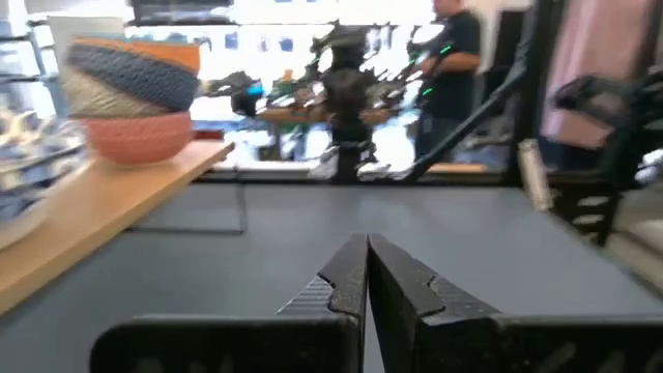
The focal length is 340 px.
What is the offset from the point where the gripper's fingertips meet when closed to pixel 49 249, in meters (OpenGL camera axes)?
(-0.180, -0.016, -0.088)

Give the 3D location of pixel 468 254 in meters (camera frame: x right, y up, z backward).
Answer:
(0.191, -0.092, -0.476)

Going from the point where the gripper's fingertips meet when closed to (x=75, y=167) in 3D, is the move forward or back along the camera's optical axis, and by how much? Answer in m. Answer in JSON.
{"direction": "forward", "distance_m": 0.106}

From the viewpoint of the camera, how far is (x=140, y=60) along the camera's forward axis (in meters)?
0.300

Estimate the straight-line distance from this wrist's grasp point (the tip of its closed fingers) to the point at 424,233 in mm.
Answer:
452

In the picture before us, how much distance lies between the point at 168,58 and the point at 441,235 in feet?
1.438

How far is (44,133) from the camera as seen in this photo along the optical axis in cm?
21.0

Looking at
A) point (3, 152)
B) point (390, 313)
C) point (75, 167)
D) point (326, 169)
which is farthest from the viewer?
point (326, 169)

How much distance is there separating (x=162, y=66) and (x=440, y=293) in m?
0.334

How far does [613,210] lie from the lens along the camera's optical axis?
0.719 m

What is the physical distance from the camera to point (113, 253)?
47.6 centimetres

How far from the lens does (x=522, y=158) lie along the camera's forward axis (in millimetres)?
686

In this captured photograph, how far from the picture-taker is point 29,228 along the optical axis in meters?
0.201

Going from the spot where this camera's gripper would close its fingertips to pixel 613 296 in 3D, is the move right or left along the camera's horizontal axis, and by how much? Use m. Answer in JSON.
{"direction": "right", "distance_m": 0.315}

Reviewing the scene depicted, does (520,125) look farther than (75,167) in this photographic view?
Yes

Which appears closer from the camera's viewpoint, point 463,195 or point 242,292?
point 242,292

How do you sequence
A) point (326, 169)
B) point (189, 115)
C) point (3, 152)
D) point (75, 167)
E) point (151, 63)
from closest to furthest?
1. point (3, 152)
2. point (75, 167)
3. point (151, 63)
4. point (189, 115)
5. point (326, 169)

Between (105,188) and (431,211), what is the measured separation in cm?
50.4

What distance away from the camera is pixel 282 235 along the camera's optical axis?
1.731ft

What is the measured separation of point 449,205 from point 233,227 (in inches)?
15.75

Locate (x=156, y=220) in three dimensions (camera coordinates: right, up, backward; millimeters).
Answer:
(-309, -53, -581)

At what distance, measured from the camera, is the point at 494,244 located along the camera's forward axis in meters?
0.505

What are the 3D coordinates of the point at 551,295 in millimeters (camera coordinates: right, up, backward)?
(254, -124, -388)

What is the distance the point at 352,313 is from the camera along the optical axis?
5.8 cm

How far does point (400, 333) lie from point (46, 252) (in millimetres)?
222

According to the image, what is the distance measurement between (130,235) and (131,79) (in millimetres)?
317

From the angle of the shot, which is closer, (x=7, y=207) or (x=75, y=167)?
(x=7, y=207)
